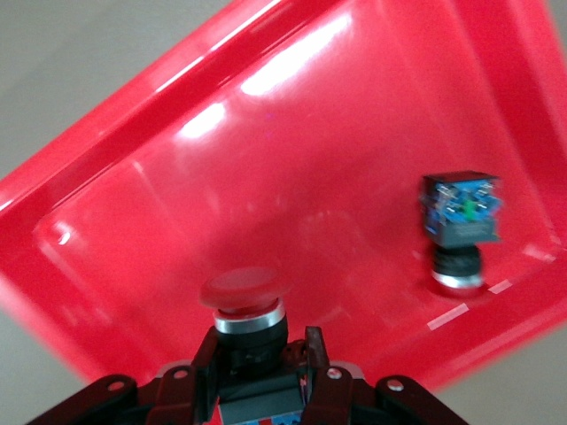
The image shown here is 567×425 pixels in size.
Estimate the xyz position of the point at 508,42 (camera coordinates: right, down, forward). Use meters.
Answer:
(0.115, -0.090, 0.177)

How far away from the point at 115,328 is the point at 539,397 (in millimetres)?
331

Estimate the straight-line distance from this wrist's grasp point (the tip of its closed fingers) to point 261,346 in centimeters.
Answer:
2.8

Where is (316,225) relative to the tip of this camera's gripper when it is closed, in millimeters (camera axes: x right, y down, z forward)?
(30, -56, 59)

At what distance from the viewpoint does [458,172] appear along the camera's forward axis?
0.215 metres

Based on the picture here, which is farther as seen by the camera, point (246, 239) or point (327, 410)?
point (246, 239)

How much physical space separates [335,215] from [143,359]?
17.0 centimetres

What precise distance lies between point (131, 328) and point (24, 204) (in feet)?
0.354

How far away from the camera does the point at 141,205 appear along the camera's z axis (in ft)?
0.703

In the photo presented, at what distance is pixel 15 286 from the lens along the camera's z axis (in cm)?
19.9

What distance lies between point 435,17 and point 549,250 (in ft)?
0.568

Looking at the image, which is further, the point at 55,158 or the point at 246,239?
the point at 246,239

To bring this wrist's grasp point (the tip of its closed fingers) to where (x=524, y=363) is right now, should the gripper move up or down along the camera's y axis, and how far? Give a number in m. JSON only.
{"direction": "down", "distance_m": 0.052}

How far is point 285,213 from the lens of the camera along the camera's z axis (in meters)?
0.220

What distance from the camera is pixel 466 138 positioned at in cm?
21.0

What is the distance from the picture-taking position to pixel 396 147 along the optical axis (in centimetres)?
21.0

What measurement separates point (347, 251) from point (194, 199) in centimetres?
10.5

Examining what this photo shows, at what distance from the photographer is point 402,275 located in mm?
237

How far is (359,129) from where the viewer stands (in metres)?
0.206

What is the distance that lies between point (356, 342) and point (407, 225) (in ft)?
0.311

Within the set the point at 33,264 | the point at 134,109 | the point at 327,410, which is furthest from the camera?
the point at 33,264

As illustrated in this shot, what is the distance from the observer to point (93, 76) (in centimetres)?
19.2

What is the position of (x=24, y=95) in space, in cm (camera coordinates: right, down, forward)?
(-14.9, -6.9, 19.3)

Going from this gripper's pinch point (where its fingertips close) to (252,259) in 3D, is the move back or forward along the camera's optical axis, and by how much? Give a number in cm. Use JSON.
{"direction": "forward", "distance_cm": 6.5}

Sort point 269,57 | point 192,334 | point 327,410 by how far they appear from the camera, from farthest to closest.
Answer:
point 192,334, point 269,57, point 327,410

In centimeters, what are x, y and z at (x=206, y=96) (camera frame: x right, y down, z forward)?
(-4.5, -6.8, 19.5)

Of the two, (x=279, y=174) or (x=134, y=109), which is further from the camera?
(x=279, y=174)
